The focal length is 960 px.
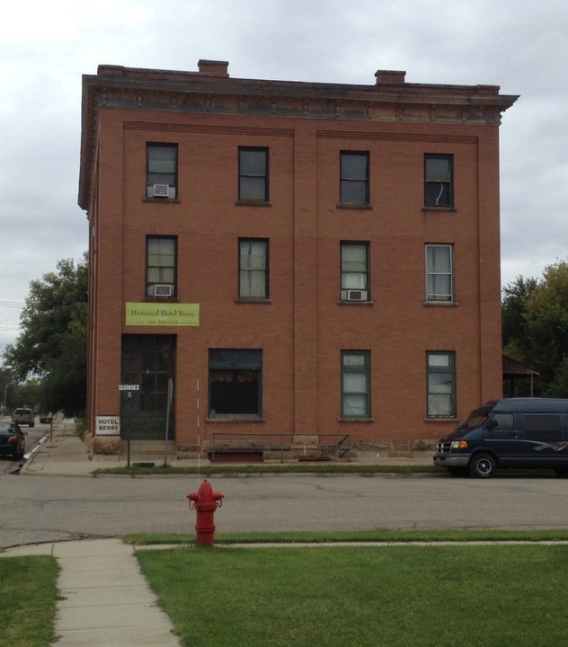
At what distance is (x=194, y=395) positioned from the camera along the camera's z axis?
99.4ft

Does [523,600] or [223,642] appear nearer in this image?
[223,642]

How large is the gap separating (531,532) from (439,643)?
22.2ft

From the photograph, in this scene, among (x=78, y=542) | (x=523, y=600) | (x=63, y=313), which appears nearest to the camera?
(x=523, y=600)

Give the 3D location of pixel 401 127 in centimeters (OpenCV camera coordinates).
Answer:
(388, -650, 3175)

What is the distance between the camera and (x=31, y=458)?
1318 inches

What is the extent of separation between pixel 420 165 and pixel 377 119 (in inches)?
81.9

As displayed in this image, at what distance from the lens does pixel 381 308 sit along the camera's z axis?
31.3 meters

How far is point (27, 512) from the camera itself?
15797mm

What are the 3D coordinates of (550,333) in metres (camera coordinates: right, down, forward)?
(15.35, 0.60, 55.28)

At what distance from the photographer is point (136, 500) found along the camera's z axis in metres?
17.7

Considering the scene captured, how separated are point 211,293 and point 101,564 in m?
20.1

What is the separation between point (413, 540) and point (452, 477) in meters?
13.2

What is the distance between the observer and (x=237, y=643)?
661cm

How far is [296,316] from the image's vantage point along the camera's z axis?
30.6 meters

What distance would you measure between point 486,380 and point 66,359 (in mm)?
24369

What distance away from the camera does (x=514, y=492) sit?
63.8 ft

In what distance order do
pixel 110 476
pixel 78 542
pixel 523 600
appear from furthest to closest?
pixel 110 476
pixel 78 542
pixel 523 600

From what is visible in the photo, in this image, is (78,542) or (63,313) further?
(63,313)

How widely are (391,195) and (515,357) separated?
2827 cm

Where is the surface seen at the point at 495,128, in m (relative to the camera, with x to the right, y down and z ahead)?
(7.10, -6.56, 32.19)

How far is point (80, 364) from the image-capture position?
156 ft

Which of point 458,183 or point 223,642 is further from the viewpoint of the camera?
point 458,183
